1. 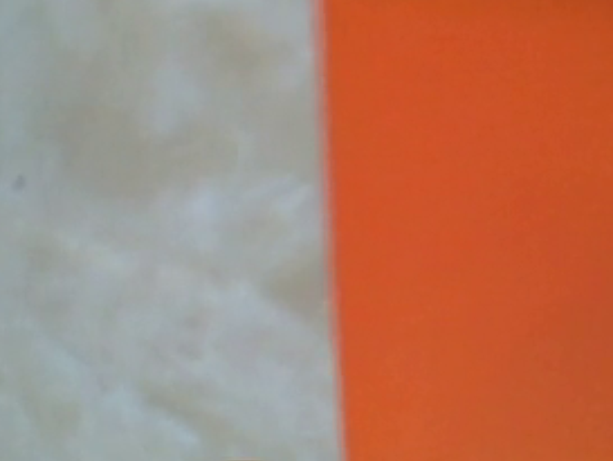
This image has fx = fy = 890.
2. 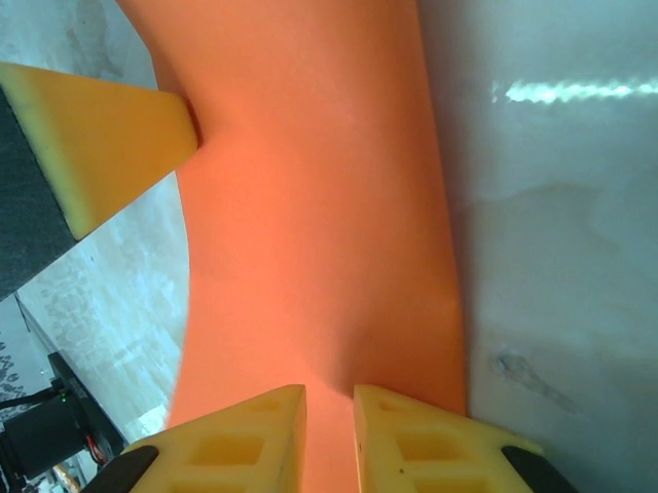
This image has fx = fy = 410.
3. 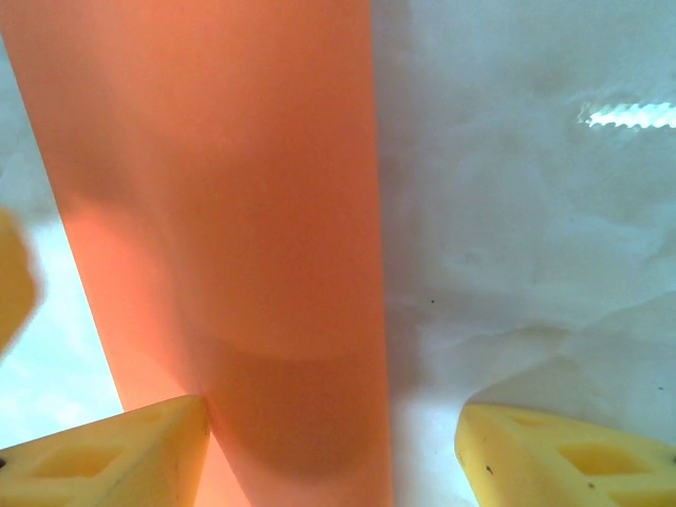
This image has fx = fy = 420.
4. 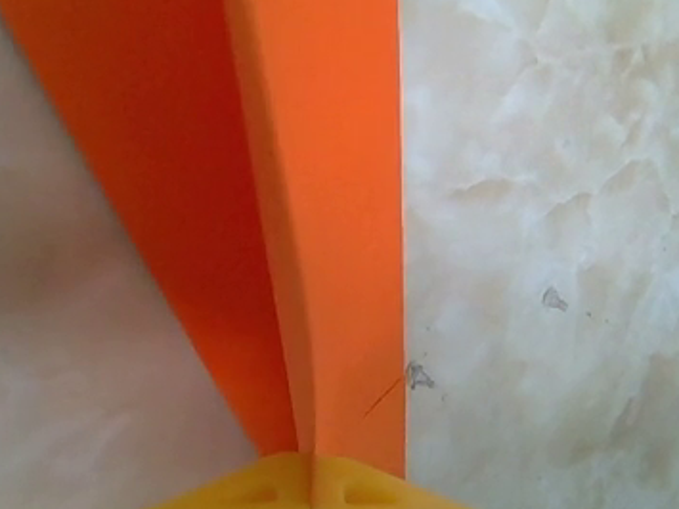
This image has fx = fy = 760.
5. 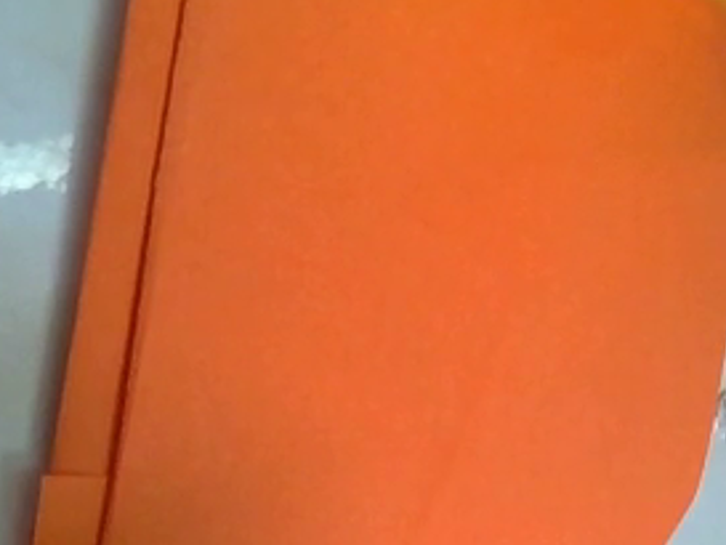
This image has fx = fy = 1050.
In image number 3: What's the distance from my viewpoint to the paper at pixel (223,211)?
7.9cm
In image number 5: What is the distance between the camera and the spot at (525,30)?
10.3cm
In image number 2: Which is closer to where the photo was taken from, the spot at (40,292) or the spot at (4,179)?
The spot at (4,179)
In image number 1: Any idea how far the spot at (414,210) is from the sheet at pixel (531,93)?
4.1cm
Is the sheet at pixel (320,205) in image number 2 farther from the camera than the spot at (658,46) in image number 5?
No
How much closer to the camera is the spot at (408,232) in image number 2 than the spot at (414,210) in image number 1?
13.9cm
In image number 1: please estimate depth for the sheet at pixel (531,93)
18.7cm
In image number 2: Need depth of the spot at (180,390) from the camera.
18.4cm
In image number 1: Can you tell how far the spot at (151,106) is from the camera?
24.4cm
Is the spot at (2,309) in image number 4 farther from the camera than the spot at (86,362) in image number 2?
No
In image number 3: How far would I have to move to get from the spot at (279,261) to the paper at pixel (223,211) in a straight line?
1.4cm
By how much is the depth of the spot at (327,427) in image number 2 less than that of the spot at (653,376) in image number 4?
15.9cm
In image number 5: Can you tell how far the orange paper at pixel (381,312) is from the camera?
9.2cm
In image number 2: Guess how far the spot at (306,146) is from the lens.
8.1cm
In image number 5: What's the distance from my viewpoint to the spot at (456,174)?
9.8cm
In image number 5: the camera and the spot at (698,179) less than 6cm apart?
No
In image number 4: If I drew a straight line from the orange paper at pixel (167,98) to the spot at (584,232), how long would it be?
13.6cm
